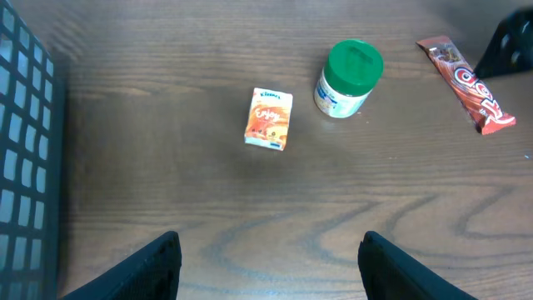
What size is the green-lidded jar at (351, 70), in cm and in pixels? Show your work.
Actual span ~ 9.9 cm
Endpoints: (329, 115), (366, 42)
Span in pixels = sqrt((366 - 329)**2 + (115 - 42)**2) = 82 px
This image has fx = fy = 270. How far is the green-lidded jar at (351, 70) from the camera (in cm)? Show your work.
Distance = focal length * actual span / span in pixels = 270 * 9.9 / 82 = 32.6 cm
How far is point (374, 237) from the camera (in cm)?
8.6
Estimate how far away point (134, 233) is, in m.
0.309
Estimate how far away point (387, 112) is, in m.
0.388
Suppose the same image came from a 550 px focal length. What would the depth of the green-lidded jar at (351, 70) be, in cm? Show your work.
Distance = focal length * actual span / span in pixels = 550 * 9.9 / 82 = 66.4 cm
